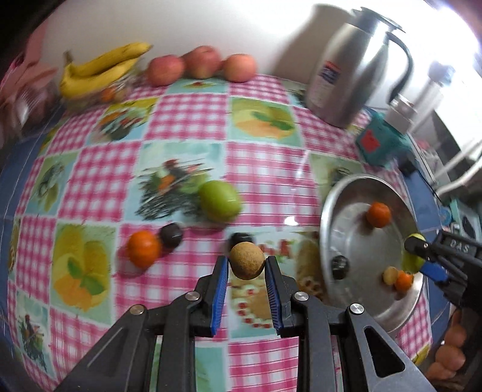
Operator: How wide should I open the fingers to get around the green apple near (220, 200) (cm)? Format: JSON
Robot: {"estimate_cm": 4.1}
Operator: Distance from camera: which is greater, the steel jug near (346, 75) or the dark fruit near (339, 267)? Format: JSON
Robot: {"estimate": "steel jug"}
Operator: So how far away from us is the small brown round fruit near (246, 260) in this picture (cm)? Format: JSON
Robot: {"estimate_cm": 11.7}
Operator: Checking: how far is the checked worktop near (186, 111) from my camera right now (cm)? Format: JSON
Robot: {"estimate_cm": 26.1}
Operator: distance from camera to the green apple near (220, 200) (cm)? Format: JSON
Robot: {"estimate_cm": 17.7}
